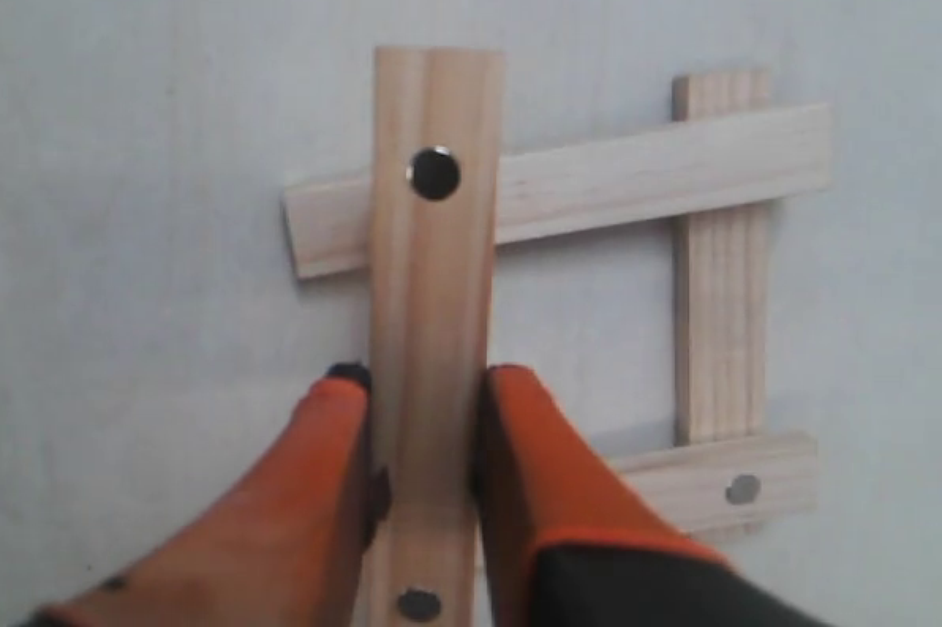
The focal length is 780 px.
Input: Does the horizontal stick at (718,161) sit on the left-hand side of the gripper in this picture? Write 1 for yes and 0 for no.
Output: 0
Input: What distance is the wooden stick at (438,97) from the camera at, in centimeters?
Output: 9.5 centimetres
Input: The wooden stick at (438,97) is the target. How far do I shift sideways and vertically to align, in centimeters?
Output: right 0.1 centimetres, then up 5.2 centimetres
Input: Guess how far the horizontal stick at (718,161) is from the lens. Measure in centimeters.
Output: 16.2 centimetres
Input: which way in the cam pic up or down so the jaws face the horizontal stick at (718,161)
Output: up
